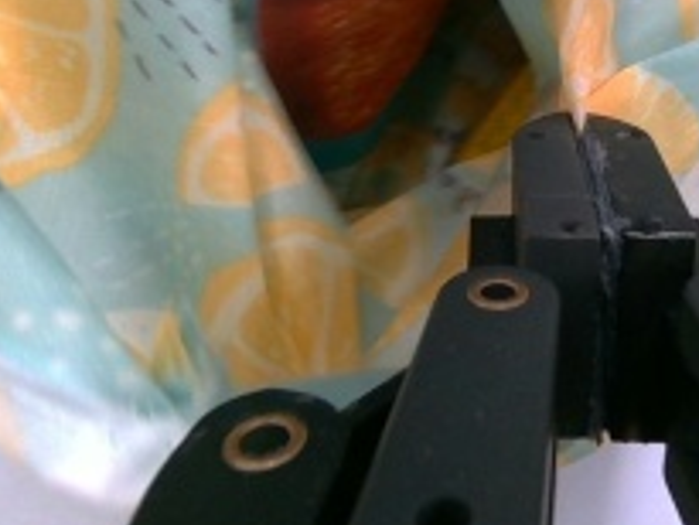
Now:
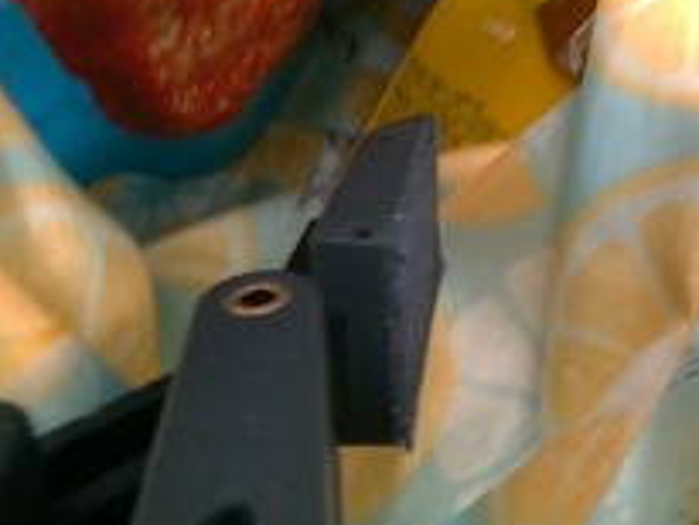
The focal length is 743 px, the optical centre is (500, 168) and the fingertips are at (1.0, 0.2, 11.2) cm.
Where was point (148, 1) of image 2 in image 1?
[337, 38]
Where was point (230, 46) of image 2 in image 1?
[383, 66]
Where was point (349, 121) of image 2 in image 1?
[452, 119]
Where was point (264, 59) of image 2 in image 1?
[401, 75]
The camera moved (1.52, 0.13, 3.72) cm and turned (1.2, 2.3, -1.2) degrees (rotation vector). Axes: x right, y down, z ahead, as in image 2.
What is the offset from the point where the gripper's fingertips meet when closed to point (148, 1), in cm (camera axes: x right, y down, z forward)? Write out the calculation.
Same point in image 1: (337, 38)
Lens distortion: small
Without the rotation = (337, 38) rotated by (-1.2, -2.3, 1.2) degrees = (309, 49)
Parallax in x = 309 - 148 = 161 px
Pixels from centre = 309 - 500 = -191 px
Depth = (focal length * move right - pixels from centre * move ahead) / parallax = (743 * 1.52 - (-191) * 3.72) / 161 = (1129.36 - (-710.52)) / 161 = 1839.88 / 161 = 11.4 cm
Right of the camera = (x - centre x) * depth / focal length = (148 - 500) * 11.4 / 743 = -5.4 cm
Down from the camera = (y - centre y) * depth / focal length = (1 - 168) * 11.4 / 743 = -2.6 cm
From the fingertips = (right, down, depth) - fingertips = (-5.4, -2.6, 11.4) - (1.0, 0.2, 11.2) = (-6.4, -2.8, 0.2) cm
Is that point where the fingertips would close? no
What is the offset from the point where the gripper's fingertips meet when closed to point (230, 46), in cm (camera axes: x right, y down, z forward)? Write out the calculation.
Same point in image 1: (383, 66)
Lens distortion: small
Without the rotation = (383, 66) rotated by (-1.2, -2.3, 1.2) degrees = (355, 78)
Parallax in x = 355 - 230 = 125 px
Pixels from centre = 355 - 500 = -145 px
Depth = (focal length * move right - pixels from centre * move ahead) / parallax = (743 * 1.52 - (-145) * 3.72) / 125 = (1129.36 - (-539.4)) / 125 = 1668.76 / 125 = 13.4 cm
Right of the camera = (x - centre x) * depth / focal length = (230 - 500) * 13.4 / 743 = -4.9 cm
Down from the camera = (y - centre y) * depth / focal length = (46 - 168) * 13.4 / 743 = -2.2 cm
From the fingertips = (right, down, depth) - fingertips = (-4.9, -2.2, 13.4) - (1.0, 0.2, 11.2) = (-5.9, -2.4, 2.2) cm
Is that point where the fingertips would close? no
